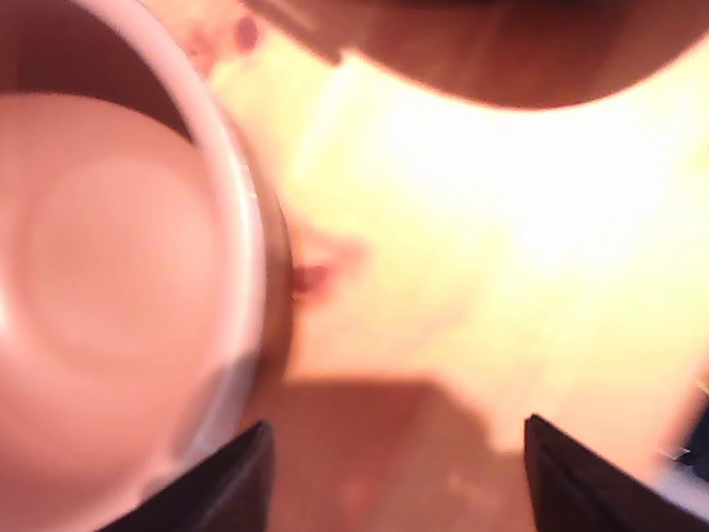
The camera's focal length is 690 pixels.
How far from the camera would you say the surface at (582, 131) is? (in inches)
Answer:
10.0
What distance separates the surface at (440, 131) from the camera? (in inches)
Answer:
10.3
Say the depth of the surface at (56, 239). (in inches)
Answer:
10.1
